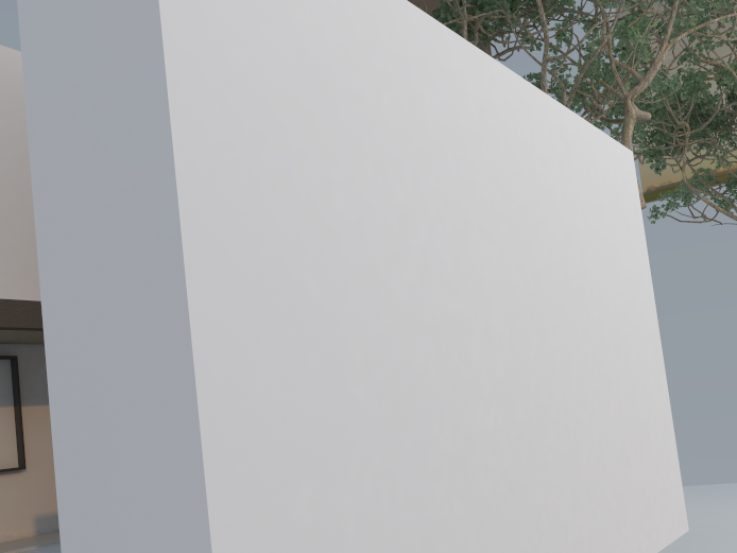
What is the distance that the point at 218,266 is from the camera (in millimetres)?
2259

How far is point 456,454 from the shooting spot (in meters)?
3.13

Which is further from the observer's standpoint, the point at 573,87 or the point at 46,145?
the point at 573,87

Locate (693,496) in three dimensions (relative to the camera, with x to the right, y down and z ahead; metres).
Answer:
(4.43, 2.99, 12.51)

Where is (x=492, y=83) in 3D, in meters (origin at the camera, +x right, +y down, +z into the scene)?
(0.53, -0.82, 4.01)

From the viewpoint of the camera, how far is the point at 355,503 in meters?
2.57

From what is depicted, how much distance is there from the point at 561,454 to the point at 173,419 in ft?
7.39

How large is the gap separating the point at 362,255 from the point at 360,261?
0.09 ft

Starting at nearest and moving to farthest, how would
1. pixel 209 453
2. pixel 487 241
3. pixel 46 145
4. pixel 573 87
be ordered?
pixel 209 453
pixel 46 145
pixel 487 241
pixel 573 87

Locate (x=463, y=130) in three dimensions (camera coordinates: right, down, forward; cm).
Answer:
(37, -57, 366)

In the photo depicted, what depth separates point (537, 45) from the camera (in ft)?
30.8

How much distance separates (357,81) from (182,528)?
1538 millimetres

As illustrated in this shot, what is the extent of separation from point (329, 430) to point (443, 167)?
1.29 metres

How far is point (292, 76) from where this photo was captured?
2.69m

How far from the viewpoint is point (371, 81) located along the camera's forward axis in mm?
3086

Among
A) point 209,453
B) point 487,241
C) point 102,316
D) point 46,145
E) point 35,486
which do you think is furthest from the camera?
point 35,486

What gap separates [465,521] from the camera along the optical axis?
10.2 feet

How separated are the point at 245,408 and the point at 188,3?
1000 mm

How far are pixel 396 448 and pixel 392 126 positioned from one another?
1.08 meters

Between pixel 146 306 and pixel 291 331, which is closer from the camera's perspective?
pixel 146 306

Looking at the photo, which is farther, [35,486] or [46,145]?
[35,486]

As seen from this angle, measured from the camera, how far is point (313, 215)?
8.70 ft

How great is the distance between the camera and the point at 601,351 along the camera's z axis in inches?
184
